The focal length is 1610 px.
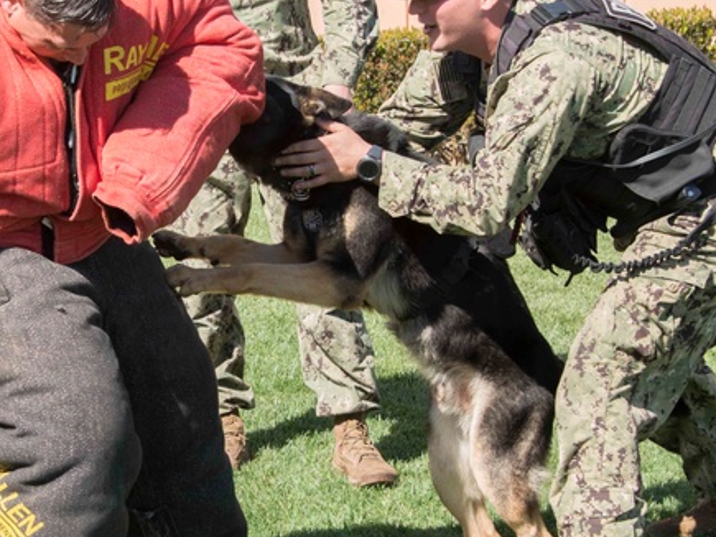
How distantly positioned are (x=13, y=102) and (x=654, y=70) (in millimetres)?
1781

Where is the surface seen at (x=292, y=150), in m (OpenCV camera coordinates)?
(-0.19, -0.34, 4.62)

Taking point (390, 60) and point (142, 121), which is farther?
point (390, 60)

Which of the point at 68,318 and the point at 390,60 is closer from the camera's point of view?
the point at 68,318

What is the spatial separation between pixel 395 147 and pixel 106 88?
3.97 ft

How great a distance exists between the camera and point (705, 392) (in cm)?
503

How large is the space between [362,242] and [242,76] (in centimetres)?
80

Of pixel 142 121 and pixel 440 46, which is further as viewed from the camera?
pixel 440 46

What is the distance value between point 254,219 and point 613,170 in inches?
188

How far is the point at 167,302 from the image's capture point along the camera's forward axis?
428 cm

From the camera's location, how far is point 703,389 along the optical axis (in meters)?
5.03

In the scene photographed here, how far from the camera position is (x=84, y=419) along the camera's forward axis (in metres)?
3.74

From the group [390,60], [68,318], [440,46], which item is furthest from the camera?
[390,60]

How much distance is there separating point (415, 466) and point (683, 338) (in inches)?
70.8

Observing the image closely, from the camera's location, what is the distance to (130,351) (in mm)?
4191

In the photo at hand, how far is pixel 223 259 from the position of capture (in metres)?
4.88

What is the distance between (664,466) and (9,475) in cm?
298

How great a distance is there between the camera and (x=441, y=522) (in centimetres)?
557

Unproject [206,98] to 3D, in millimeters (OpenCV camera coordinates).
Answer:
(-379, -427, 4024)

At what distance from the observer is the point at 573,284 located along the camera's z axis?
8497 millimetres

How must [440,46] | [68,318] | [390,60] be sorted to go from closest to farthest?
[68,318], [440,46], [390,60]

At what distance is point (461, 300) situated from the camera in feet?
15.8

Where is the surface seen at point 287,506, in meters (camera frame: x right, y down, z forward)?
(-0.25, 0.83, 5.67)
